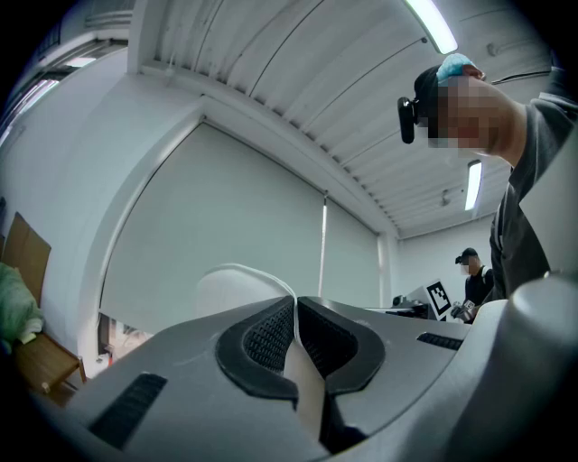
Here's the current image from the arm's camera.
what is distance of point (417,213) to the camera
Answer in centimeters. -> 218.7 cm
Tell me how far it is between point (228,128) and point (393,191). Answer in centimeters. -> 251.3 cm
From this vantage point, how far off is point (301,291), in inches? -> 47.3 in
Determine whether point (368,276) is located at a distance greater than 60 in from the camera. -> yes
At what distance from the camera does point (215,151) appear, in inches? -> 42.3 in
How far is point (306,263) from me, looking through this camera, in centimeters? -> 133.1 cm
